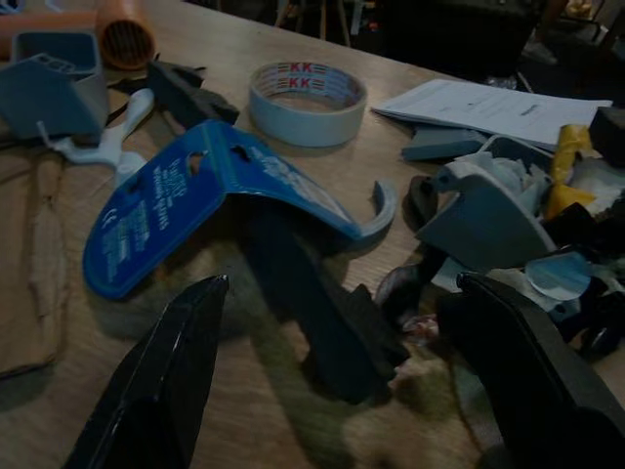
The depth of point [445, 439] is 0.129m.
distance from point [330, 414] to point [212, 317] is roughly 0.062m
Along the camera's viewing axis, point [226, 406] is 0.128m out.
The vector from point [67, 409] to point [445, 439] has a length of 0.120m.
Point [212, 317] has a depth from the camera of 0.095m.
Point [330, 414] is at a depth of 0.131m.
